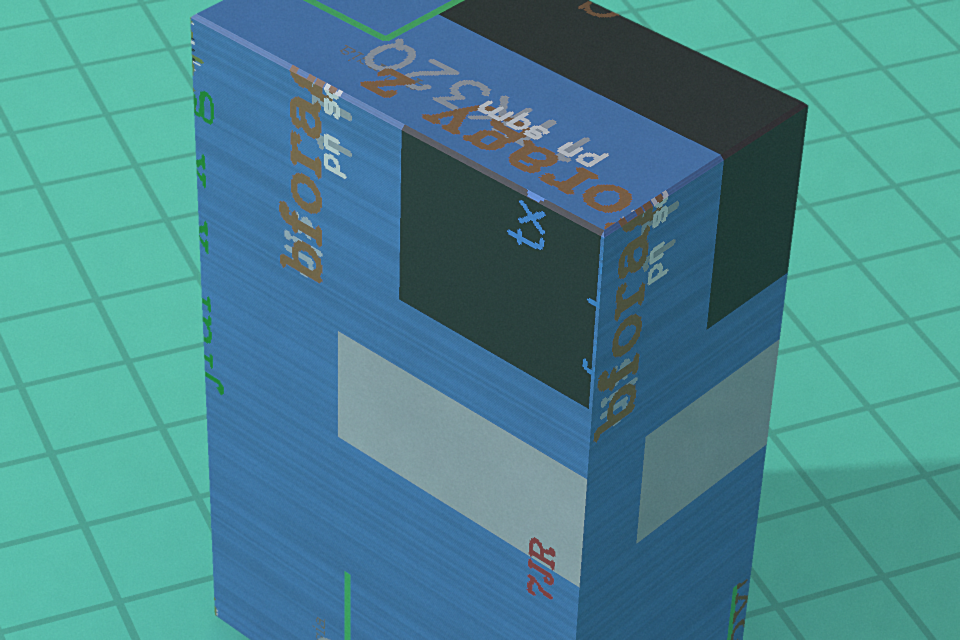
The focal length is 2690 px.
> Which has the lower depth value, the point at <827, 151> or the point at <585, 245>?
The point at <585, 245>.
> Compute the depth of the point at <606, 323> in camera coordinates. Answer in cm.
Approx. 45.6 cm.
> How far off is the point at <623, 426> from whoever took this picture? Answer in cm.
Approx. 47.6 cm.
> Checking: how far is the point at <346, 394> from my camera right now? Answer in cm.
Approx. 51.4 cm.
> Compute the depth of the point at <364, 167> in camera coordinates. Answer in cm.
Approx. 47.8 cm.
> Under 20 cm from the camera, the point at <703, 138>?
No.
